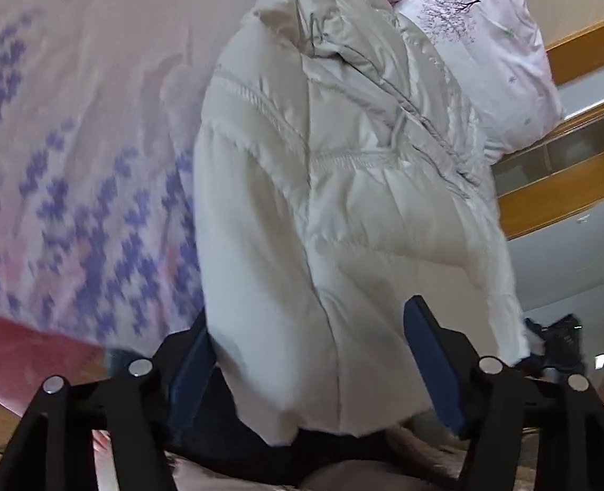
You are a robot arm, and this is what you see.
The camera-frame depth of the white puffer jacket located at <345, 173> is 0.16m.
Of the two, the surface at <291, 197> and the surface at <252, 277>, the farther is the surface at <291, 197>.
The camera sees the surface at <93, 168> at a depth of 0.10m.
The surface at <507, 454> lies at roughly 0.05m from the camera.
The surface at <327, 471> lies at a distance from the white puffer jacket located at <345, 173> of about 0.34m.
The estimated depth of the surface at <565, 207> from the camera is 1.44m.
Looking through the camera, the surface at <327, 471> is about 0.31m away.
